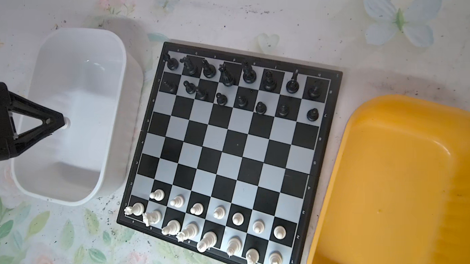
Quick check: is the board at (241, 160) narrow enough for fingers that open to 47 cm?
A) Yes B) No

A

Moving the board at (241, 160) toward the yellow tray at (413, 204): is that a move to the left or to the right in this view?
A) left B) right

B

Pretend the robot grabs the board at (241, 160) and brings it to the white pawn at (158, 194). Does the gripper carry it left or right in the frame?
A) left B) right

A

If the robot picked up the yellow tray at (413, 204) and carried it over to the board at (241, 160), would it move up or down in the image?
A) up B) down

A

